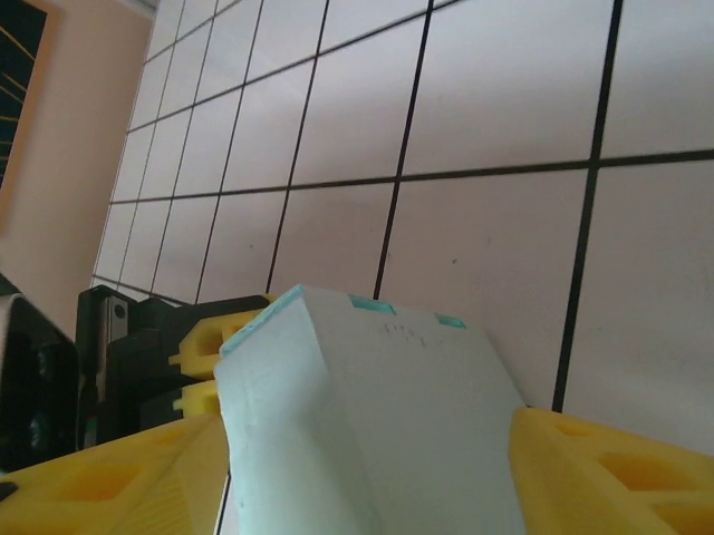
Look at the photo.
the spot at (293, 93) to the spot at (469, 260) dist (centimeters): 20.7
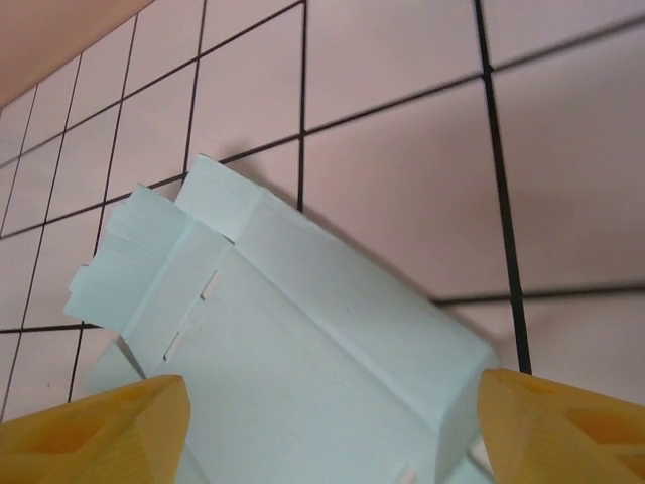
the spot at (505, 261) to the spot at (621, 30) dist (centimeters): 9.8
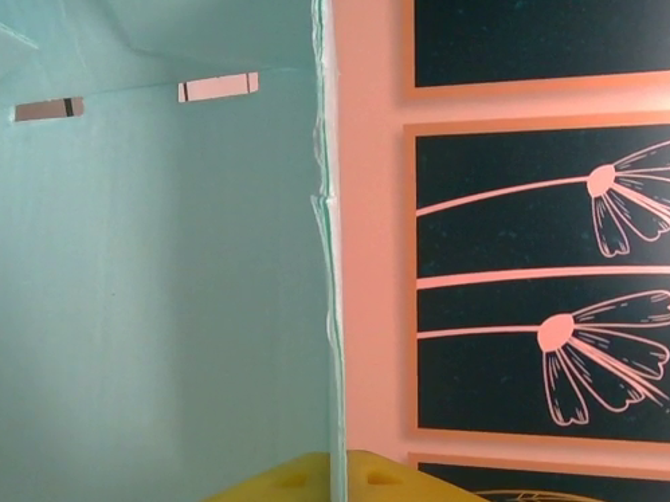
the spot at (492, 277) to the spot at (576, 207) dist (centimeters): 9.9
